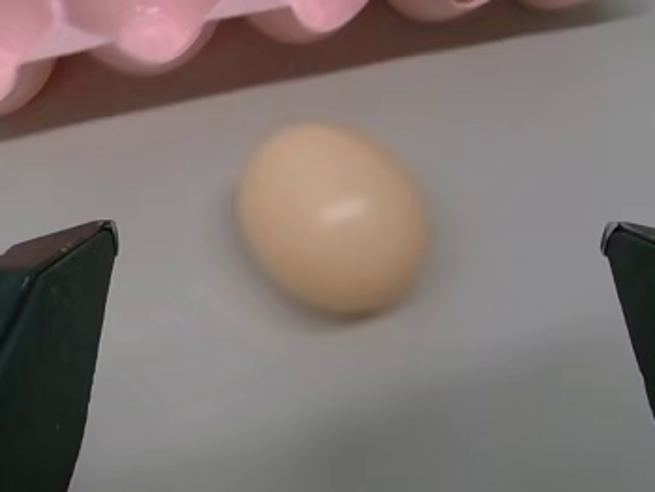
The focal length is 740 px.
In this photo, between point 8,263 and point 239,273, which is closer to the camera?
point 8,263

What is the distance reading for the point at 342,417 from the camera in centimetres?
16.0

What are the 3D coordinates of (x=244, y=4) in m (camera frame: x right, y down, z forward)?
(-0.020, -0.059, 0.178)

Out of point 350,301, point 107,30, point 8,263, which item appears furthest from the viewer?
point 107,30

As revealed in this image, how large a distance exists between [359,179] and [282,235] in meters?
0.020

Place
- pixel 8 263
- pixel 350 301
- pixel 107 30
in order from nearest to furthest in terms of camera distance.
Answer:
pixel 8 263
pixel 350 301
pixel 107 30

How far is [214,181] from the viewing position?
0.620 ft

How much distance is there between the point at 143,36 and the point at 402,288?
0.096 metres

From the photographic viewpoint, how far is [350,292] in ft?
0.515

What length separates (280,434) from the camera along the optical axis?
157mm

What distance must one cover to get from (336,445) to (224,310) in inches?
1.55

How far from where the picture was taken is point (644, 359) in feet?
0.320

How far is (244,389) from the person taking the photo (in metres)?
0.161

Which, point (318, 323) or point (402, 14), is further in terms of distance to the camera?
point (402, 14)

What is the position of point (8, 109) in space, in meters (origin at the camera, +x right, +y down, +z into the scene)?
(-0.081, -0.034, 0.181)

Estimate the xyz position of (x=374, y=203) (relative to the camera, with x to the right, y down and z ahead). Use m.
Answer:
(0.010, -0.009, 0.154)

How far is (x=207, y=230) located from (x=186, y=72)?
5.5cm

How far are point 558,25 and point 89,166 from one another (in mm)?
152

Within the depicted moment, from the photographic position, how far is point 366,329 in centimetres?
17.2

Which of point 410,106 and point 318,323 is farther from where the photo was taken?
point 410,106

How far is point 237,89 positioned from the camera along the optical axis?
20.7cm

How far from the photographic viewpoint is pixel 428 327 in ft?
0.568
